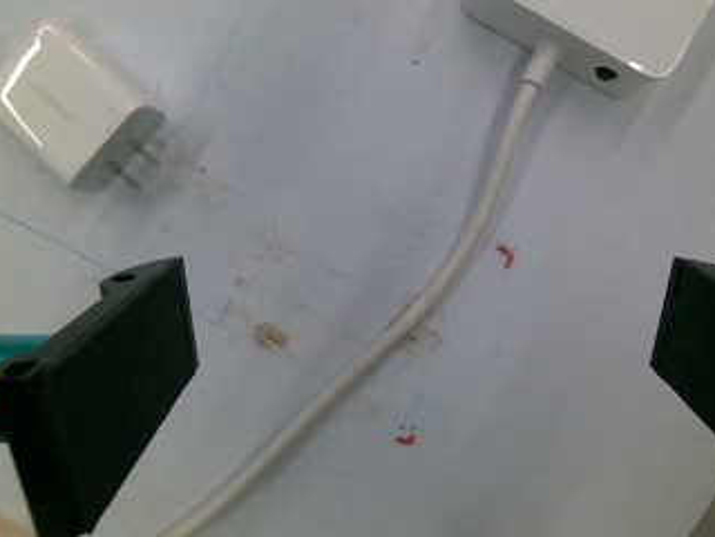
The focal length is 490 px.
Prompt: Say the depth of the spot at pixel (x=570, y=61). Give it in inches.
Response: around 7.7 inches

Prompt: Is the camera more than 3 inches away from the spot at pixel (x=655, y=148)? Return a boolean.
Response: true

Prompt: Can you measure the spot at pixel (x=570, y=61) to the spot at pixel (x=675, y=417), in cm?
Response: around 16.9 centimeters

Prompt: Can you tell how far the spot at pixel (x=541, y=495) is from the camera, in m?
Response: around 0.227 meters

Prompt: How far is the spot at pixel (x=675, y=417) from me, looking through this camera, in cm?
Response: around 21.9 centimeters

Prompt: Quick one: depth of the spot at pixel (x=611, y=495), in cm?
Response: around 22.5 centimeters

